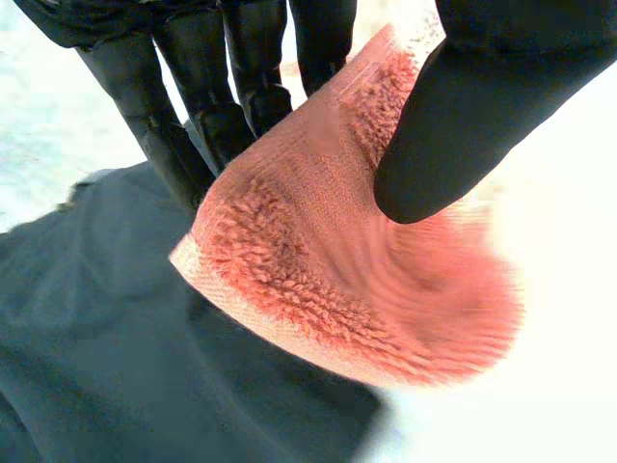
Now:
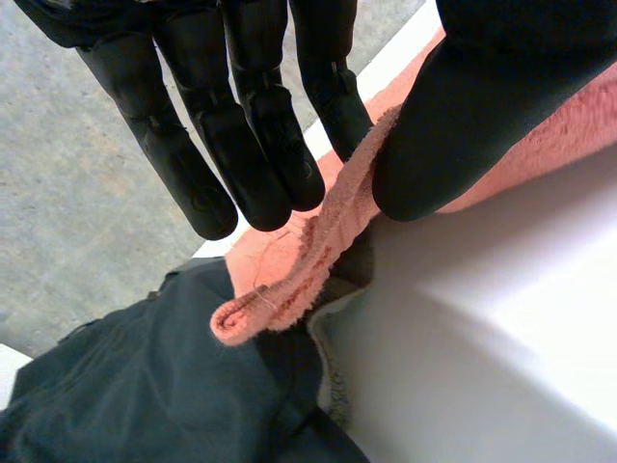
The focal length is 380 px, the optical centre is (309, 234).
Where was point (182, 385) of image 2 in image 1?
[124, 266]
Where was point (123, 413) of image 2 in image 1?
[66, 299]
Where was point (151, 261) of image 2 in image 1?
[54, 174]
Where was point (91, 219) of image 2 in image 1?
out of view
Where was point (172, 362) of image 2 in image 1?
[110, 250]
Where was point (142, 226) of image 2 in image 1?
[38, 135]
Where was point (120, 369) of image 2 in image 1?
[51, 267]
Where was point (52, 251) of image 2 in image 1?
out of view
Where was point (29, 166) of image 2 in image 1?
out of view
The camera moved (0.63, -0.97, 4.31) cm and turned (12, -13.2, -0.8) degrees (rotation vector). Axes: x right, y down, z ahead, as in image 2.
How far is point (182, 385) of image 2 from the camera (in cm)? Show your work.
Match in image 1: (124, 266)
Lens distortion: small
With the camera's turn undone = (124, 266) rotated by (-12, 13.2, 0.8) degrees = (217, 341)
Disparity in y = 341 − 385 = -44 px
Pixels from centre = 341 − 234 = 107 px
Depth = (focal length × move down − pixels from centre × move ahead) / disparity = (380 × (-0.97) − 107 × 4.31) / (-44) = (-368.6 − 461.17) / (-44) = -829.77 / (-44) = 18.9 cm
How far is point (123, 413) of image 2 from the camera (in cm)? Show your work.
Match in image 1: (66, 299)
Lens distortion: small
With the camera's turn undone = (66, 299) rotated by (-12, 13.2, 0.8) degrees = (165, 370)
Disparity in y = 370 − 413 = -43 px
Pixels from centre = 370 − 234 = 136 px
Depth = (focal length × move down − pixels from centre × move ahead) / disparity = (380 × (-0.97) − 136 × 4.31) / (-43) = (-368.6 − 586.16) / (-43) = -954.76 / (-43) = 22.2 cm
